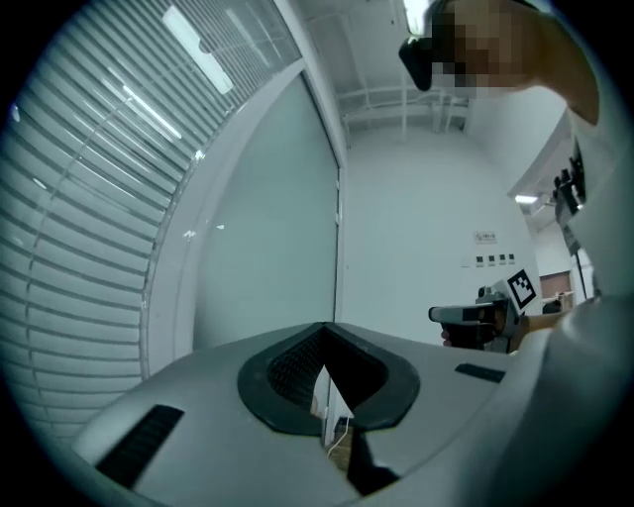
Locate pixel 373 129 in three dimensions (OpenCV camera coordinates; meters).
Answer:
(0.832, -1.921, 1.869)

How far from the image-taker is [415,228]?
1195mm

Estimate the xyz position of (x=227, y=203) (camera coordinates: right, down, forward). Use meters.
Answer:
(-0.191, -0.100, 0.271)

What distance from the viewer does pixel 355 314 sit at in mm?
1120

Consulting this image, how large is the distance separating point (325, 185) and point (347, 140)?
4.729 ft

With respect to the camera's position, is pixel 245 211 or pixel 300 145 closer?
pixel 245 211

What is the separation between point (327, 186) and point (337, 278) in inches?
25.56

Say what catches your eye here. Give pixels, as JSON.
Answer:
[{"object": "wall signs", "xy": [493, 259]}]

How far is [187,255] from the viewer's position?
0.533 feet

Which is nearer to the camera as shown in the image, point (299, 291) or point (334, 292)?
point (299, 291)

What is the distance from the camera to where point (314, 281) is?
712 mm

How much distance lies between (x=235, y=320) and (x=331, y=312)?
736 millimetres

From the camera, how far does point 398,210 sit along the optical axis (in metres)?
1.301

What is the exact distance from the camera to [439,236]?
1.100 meters

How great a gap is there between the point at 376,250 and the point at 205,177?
1.257m

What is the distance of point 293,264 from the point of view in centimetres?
54.0

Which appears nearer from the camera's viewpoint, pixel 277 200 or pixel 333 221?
pixel 277 200

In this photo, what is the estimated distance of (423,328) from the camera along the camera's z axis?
3.028 feet
